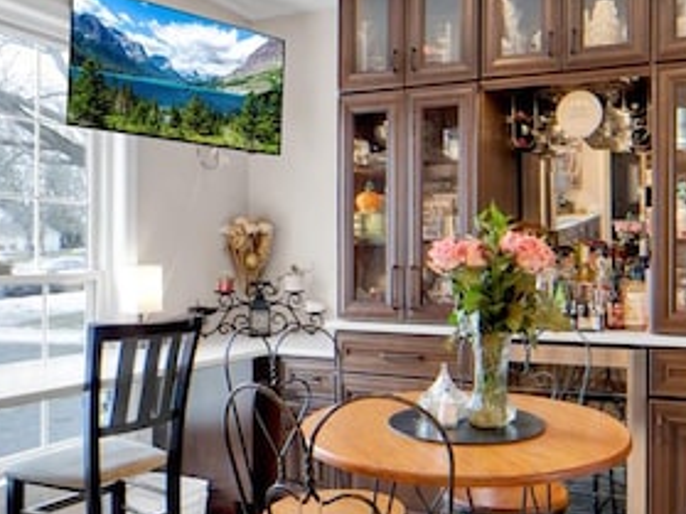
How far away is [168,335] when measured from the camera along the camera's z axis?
9.18 feet

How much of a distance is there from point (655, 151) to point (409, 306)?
1237 mm

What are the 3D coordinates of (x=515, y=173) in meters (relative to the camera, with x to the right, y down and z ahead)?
(0.82, -0.39, 3.43)

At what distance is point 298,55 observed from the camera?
435 cm

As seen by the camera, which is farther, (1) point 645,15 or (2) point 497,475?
(1) point 645,15

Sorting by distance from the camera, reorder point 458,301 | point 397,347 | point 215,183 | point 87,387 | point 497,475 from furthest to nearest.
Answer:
point 215,183 > point 397,347 > point 87,387 > point 458,301 > point 497,475

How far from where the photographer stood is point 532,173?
3406 millimetres

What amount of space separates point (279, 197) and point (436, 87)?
142 cm

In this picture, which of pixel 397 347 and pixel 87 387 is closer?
pixel 87 387

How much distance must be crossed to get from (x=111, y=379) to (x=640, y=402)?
6.33ft

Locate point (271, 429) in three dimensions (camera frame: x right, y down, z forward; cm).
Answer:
(-31, 80, 354)

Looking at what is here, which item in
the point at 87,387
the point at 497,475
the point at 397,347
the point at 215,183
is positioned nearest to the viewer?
the point at 497,475

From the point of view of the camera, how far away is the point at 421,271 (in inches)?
131

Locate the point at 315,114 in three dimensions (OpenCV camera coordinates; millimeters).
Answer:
(-132, -805, 4272)

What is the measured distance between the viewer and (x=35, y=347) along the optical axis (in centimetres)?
338

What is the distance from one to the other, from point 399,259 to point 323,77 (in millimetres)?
1406

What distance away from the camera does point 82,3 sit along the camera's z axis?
3070 mm

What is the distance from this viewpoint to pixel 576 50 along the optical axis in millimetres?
2936

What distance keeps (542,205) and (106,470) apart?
6.89ft

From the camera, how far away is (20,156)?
3.34 metres

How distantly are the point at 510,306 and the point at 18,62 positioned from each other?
8.03 feet

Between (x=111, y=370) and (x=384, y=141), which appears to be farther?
(x=384, y=141)

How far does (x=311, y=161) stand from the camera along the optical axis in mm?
4274
